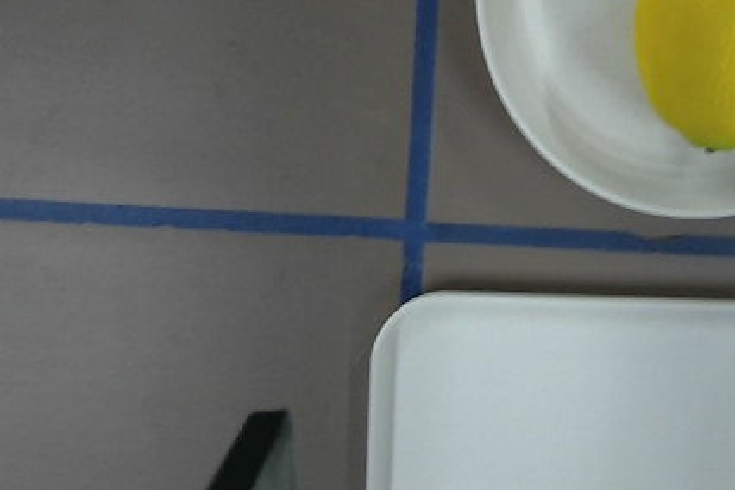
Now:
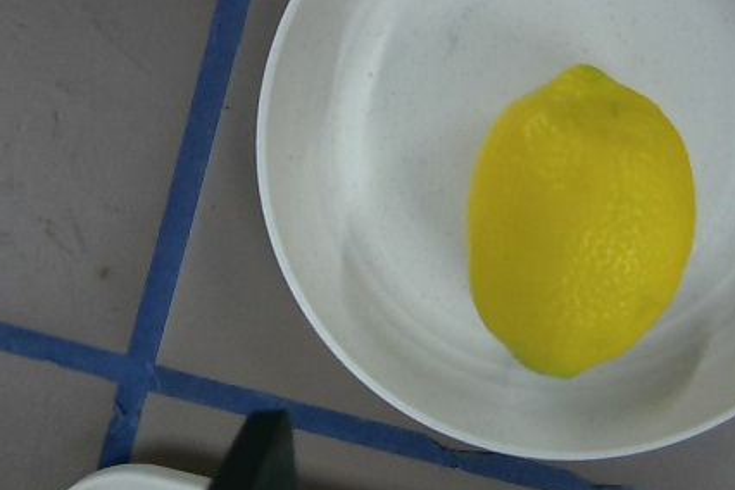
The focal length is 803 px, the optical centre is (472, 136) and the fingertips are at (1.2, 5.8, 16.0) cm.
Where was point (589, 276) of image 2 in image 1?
out of view
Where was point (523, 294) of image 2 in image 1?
[695, 84]
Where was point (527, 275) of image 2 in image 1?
[695, 70]
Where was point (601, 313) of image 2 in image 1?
out of view
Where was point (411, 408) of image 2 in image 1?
[622, 199]
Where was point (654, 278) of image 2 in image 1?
out of view
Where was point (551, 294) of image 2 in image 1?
[715, 77]
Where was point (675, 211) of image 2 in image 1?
out of view
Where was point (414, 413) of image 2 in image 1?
[626, 202]
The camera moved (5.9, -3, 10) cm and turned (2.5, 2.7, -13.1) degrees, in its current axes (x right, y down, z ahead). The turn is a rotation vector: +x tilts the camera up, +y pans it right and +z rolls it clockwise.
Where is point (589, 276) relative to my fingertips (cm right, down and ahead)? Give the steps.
Match in image 1: out of view, so can't triangulate
Depth by eye ≈ 20.9 cm
Right of the camera = (x - centre x) × depth / focal length = (589 - 472) × 20.9 / 803 = 3.0 cm
Down from the camera = (y - centre y) × depth / focal length = (276 - 136) × 20.9 / 803 = 3.6 cm
From the fingertips = (right, down, depth) - fingertips = (3.0, 3.6, 20.9) - (1.2, 5.8, 16.0) = (1.8, -2.2, 4.9) cm
Between the fingers? no
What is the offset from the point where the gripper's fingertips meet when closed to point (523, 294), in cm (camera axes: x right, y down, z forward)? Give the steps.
Match in image 1: (695, 84)
Lens distortion: small
Corrected for the turn = (695, 84) rotated by (-2.5, -2.7, 13.1) degrees = (657, 166)
Shift in x = 657 - 523 = 134 px
Pixels from centre = 657 - 472 = 185 px
Depth = (focal length × move right - pixels from centre × move ahead) / shift = (803 × 5.9 - 185 × 10) / 134 = (4737.7 - 1850) / 134 = 2887.7 / 134 = 21.5 cm
Right of the camera = (x - centre x) × depth / focal length = (523 - 472) × 21.5 / 803 = 1.4 cm
Down from the camera = (y - centre y) × depth / focal length = (294 - 136) × 21.5 / 803 = 4.2 cm
From the fingertips = (right, down, depth) - fingertips = (1.4, 4.2, 21.5) - (1.2, 5.8, 16.0) = (0.2, -1.6, 5.5) cm
Between the fingers? no
